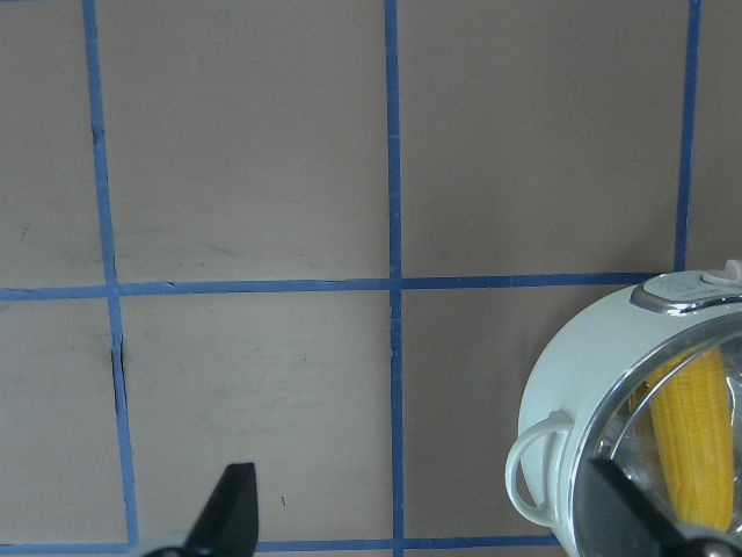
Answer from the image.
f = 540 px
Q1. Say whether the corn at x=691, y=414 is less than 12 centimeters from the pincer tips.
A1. no

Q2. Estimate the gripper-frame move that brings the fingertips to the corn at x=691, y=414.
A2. 20.8 centimeters right / 5.8 centimeters down / 20.6 centimeters forward

